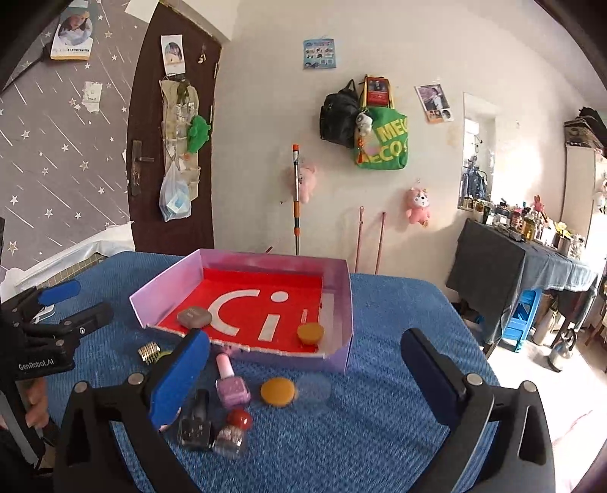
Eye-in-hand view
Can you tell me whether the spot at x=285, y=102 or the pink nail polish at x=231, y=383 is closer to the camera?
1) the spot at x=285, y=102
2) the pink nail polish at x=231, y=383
2)
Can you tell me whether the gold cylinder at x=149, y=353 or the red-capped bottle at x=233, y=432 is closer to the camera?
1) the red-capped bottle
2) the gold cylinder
1)
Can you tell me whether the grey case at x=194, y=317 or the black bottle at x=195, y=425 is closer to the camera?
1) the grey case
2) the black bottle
2)
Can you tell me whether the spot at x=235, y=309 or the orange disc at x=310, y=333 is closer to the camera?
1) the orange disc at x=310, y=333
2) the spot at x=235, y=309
1)
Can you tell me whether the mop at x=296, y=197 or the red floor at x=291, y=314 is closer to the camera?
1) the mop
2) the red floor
2)
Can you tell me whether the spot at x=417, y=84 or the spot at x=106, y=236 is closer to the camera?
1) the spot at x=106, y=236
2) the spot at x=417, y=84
1)
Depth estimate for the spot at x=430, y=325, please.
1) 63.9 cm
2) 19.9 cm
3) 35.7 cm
3)
